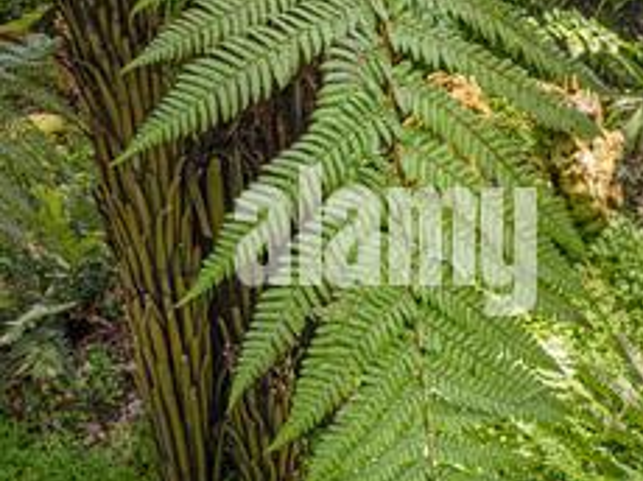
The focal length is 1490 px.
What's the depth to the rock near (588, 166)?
2.83 meters.
